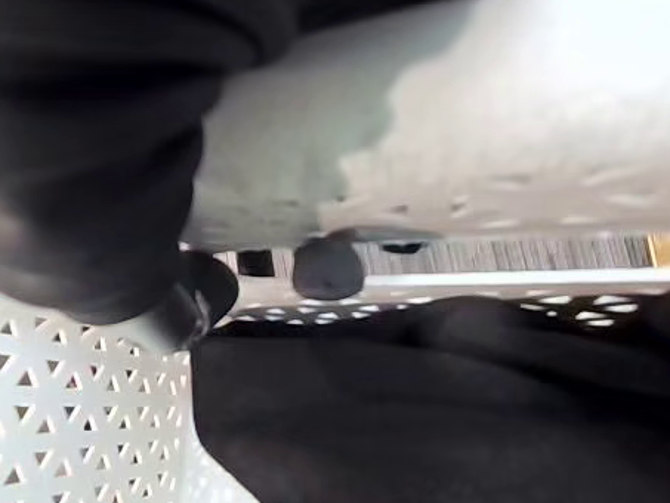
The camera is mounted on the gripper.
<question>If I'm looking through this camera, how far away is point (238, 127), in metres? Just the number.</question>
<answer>0.071</answer>
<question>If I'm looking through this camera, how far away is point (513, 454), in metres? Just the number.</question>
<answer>0.118</answer>
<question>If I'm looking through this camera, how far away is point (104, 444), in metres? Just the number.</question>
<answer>0.164</answer>
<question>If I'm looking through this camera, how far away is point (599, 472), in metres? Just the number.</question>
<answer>0.112</answer>
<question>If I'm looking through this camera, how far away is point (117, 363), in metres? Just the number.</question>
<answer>0.170</answer>
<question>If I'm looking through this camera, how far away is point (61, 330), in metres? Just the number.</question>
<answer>0.147</answer>
